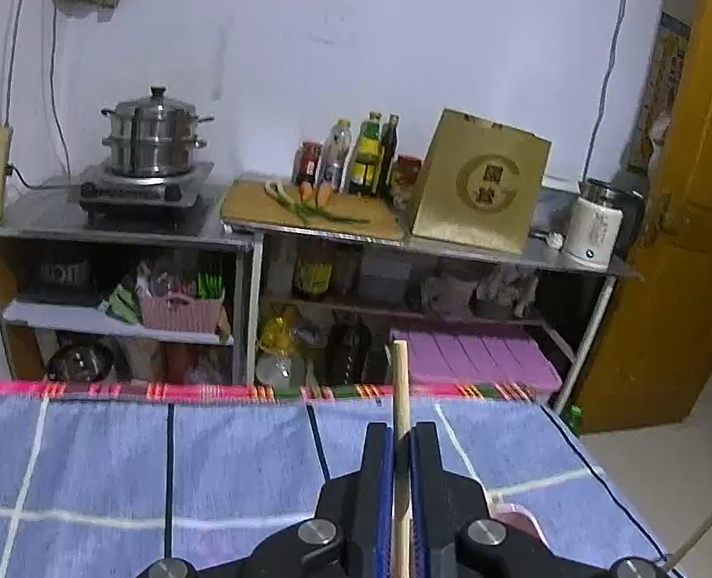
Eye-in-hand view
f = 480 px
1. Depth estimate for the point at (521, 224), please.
118.7 centimetres
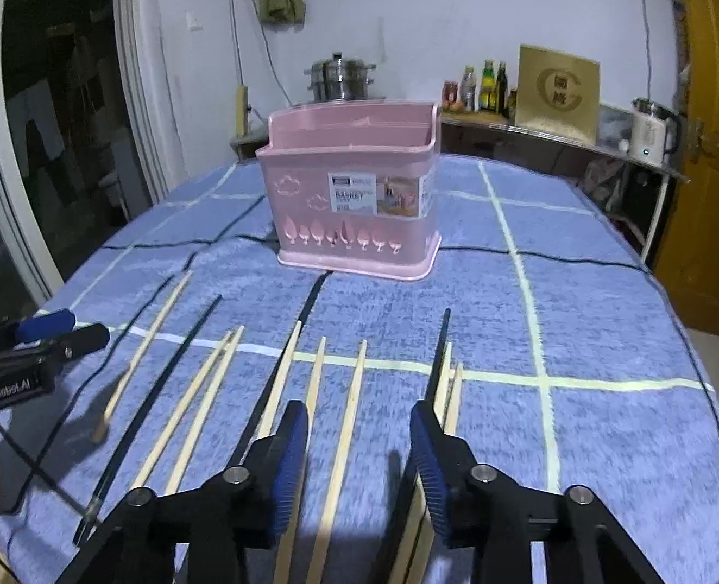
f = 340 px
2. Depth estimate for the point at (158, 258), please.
35.9 centimetres
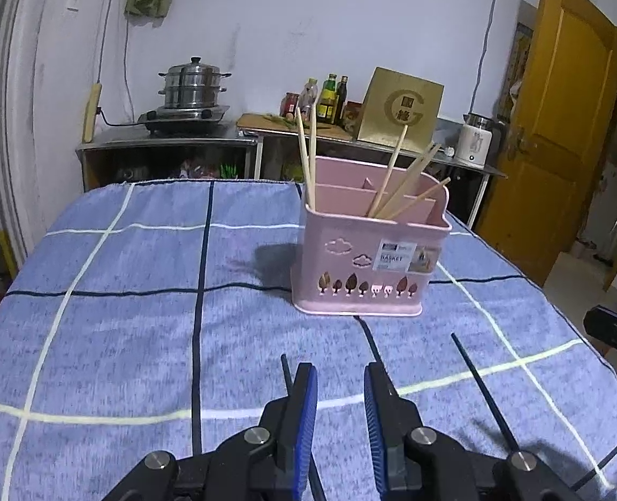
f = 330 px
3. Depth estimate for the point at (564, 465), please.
17.6 centimetres
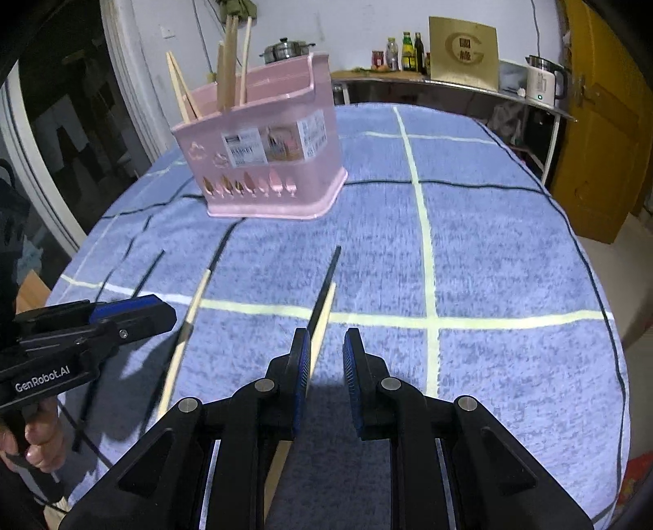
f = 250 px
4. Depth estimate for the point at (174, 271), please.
20.4 centimetres
